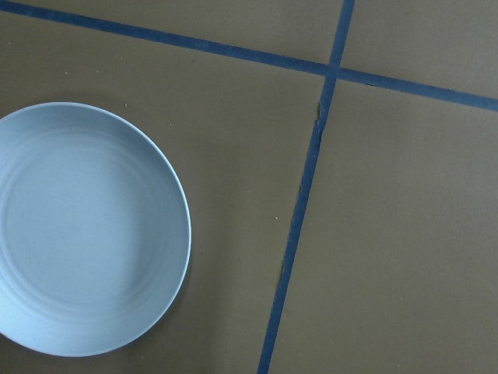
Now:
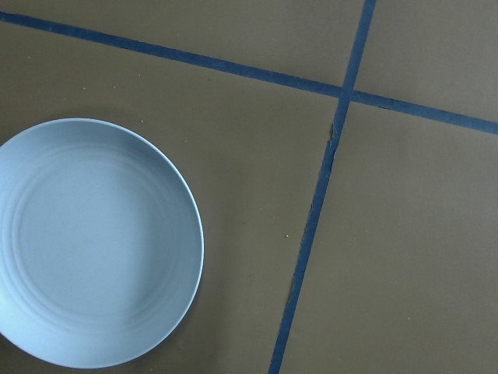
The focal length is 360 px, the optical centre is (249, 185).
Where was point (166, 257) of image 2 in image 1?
[155, 242]
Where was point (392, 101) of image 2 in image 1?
[379, 78]
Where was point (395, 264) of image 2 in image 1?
[386, 244]
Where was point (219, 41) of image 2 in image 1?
[202, 21]
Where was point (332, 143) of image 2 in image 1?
[320, 123]
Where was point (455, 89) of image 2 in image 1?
[443, 64]
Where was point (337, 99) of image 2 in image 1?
[323, 77]
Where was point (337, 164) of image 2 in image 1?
[325, 144]
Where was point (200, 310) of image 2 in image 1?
[190, 295]
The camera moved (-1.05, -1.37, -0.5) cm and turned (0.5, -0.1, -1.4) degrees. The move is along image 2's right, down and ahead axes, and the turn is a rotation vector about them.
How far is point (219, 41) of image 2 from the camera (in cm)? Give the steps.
In image 1: (202, 21)
Lens distortion: small
With the camera's turn undone = (202, 21) rotated by (-0.5, 0.1, 1.4) degrees = (207, 24)
Shift in y = 24 - 41 = -17 px
Pixels from centre = 24 - 185 = -161 px
Depth = (focal length * move down - pixels from centre * move ahead) / shift = (360 * (-1.37) - (-161) * (-0.5)) / (-17) = (-493.2 - 80.5) / (-17) = -573.7 / (-17) = 33.7 cm
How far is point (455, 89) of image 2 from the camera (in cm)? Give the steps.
In image 1: (443, 64)
Lens distortion: small
With the camera's turn undone = (443, 64) rotated by (-0.5, 0.1, 1.4) degrees = (446, 72)
Shift in y = 72 - 89 = -17 px
Pixels from centre = 72 - 185 = -113 px
Depth = (focal length * move down - pixels from centre * move ahead) / shift = (360 * (-1.37) - (-113) * (-0.5)) / (-17) = (-493.2 - 56.5) / (-17) = -549.7 / (-17) = 32.3 cm
